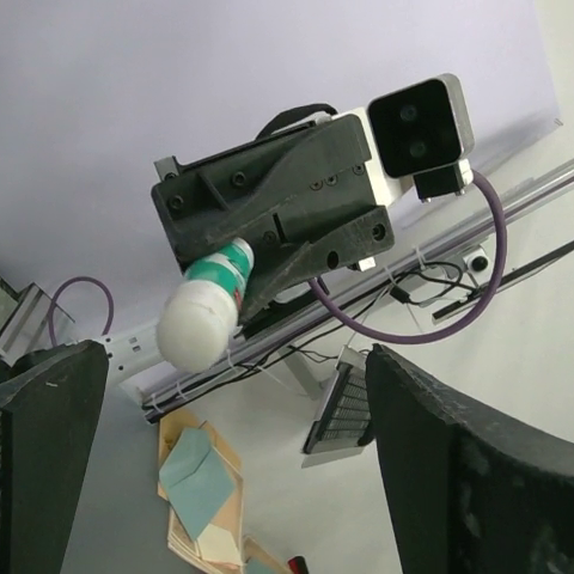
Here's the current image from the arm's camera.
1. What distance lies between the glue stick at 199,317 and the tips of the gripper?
33 mm
